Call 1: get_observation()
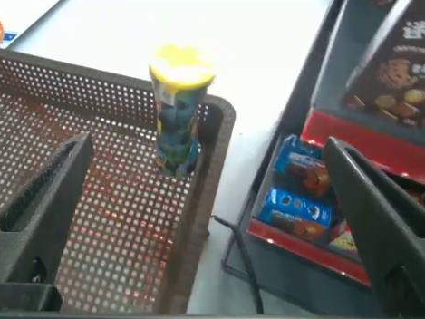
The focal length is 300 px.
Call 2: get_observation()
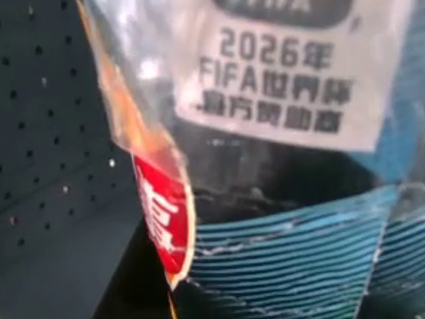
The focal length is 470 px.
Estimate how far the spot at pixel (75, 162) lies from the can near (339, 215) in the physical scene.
That's roughly 0.341 meters.

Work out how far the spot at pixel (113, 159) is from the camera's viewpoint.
About 0.404 meters.

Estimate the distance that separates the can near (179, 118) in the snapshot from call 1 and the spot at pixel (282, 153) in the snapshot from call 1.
Roughly 0.466 meters.

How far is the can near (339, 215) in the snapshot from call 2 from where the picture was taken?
Maybe 0.048 meters.

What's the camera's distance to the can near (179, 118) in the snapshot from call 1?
The depth is 0.309 meters.

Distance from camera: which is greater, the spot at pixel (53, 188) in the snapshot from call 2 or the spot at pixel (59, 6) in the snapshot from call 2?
The spot at pixel (53, 188) in the snapshot from call 2 is farther.

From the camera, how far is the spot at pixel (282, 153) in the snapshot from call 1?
Depth: 0.730 meters.

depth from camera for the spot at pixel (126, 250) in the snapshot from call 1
Its depth is about 0.380 meters.

